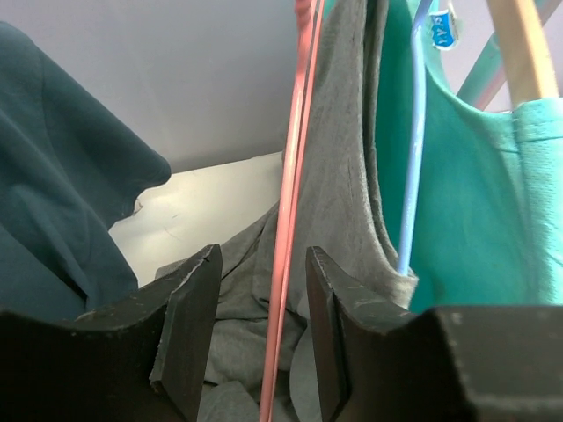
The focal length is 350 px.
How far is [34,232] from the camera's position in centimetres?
26.2

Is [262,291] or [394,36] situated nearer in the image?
[394,36]

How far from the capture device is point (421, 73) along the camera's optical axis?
168 millimetres

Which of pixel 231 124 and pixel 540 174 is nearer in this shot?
pixel 540 174

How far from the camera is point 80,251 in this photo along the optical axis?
0.304 m

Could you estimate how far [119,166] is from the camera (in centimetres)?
35.4

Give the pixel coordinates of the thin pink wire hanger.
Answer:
(291, 202)

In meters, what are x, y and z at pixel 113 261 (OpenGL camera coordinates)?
(-0.164, -0.048, -0.349)

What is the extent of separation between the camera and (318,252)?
0.133m

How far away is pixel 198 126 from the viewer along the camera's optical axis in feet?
1.629

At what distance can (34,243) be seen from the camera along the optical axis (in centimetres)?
26.2

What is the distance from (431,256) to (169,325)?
0.157 m

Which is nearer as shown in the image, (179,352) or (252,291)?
(179,352)

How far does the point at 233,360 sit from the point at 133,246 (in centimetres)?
24.4

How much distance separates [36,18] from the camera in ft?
1.049

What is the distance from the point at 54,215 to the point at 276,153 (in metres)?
0.391

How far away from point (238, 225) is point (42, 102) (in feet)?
1.084

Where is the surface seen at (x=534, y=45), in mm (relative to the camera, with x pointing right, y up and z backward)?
(100, 65, -132)
